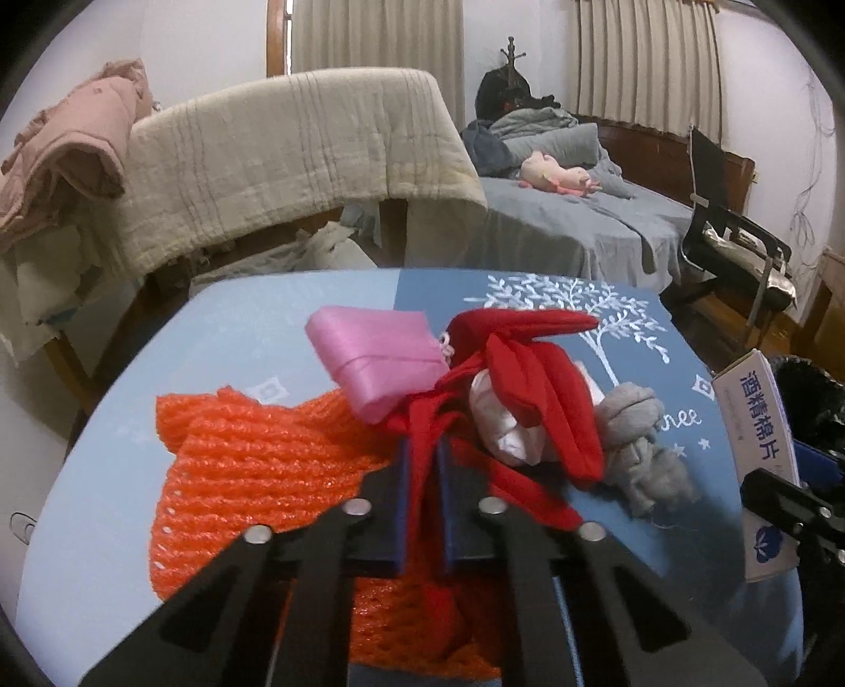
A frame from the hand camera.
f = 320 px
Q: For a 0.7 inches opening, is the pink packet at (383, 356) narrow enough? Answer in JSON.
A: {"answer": false}
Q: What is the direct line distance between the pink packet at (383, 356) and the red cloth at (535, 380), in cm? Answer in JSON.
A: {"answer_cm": 6.4}
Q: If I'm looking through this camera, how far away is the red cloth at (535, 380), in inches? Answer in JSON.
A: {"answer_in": 5.1}
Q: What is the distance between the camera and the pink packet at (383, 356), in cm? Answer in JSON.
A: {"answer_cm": 11.9}
